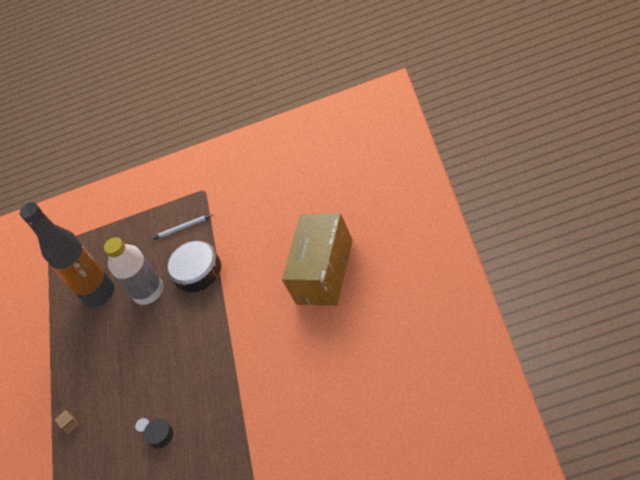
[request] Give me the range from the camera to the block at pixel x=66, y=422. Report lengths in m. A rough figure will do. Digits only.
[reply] 1.5
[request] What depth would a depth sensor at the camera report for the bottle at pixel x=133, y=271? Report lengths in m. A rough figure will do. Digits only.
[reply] 1.6
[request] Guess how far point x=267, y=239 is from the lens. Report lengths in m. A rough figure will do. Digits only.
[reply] 1.6
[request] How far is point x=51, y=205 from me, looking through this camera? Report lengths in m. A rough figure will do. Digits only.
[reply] 1.8
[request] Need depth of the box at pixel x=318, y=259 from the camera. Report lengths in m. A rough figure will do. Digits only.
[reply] 1.5
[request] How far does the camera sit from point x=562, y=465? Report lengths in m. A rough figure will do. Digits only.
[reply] 2.0
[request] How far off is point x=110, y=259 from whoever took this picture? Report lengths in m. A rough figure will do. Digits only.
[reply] 1.6
